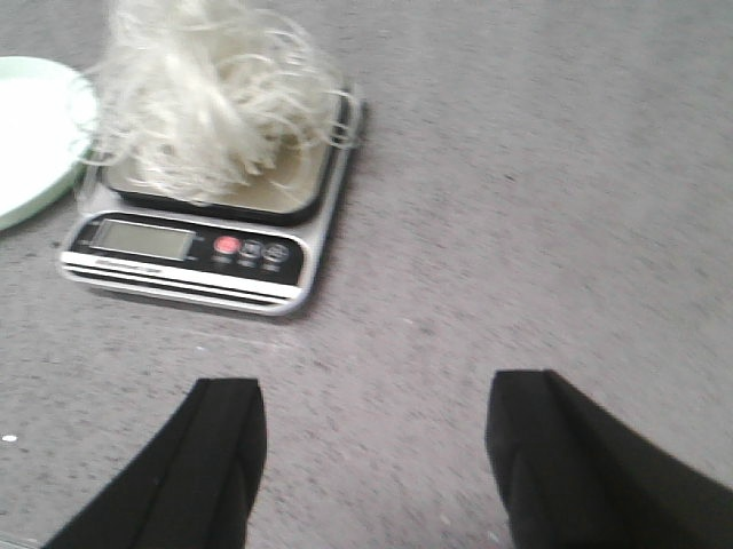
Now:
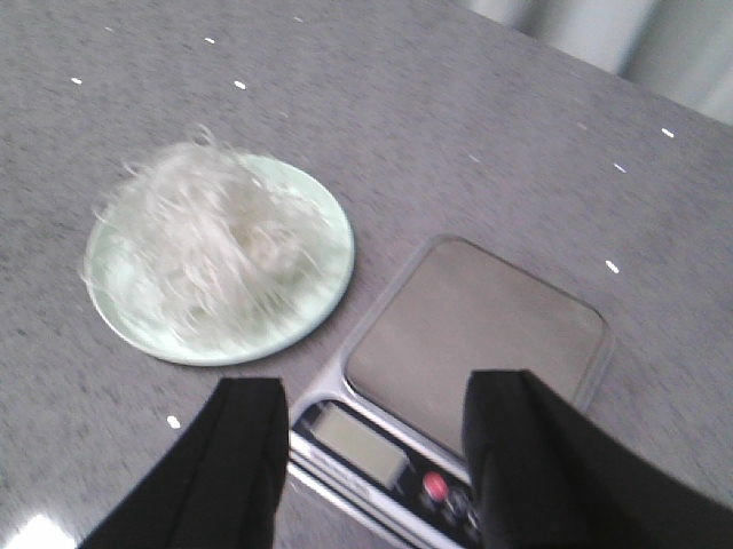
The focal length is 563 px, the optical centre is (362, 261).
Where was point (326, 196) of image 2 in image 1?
[67, 68]
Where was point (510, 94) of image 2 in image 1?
out of view
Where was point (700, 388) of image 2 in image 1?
[461, 110]
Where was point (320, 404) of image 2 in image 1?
[94, 222]
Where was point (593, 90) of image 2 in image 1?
out of view
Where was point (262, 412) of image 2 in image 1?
on the gripper
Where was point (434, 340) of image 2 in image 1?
hidden
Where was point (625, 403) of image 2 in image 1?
[398, 141]
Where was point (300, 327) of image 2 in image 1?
[62, 173]
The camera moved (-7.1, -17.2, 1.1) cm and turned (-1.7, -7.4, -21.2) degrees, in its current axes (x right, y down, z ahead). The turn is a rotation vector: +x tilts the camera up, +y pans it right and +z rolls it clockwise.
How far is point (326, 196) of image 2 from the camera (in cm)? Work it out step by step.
Match in image 1: (67, 68)
Lens distortion: small
Without the rotation = (67, 68) rotated by (1.7, 7.4, 21.2) degrees = (237, -19)
Shift in y = -19 - 196 = -215 px
Pixels from centre = -19 - 261 = -280 px
Depth = (focal length * move down - pixels from centre * move ahead) / shift = (563 * (-17.2) - (-280) * 1.1) / (-215) = (-9683.6 - (-308)) / (-215) = -9375.6 / (-215) = 43.6 cm
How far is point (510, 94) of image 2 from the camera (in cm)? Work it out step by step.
Match in image 1: out of view, so can't triangulate
Depth by eye ≈ 56.5 cm
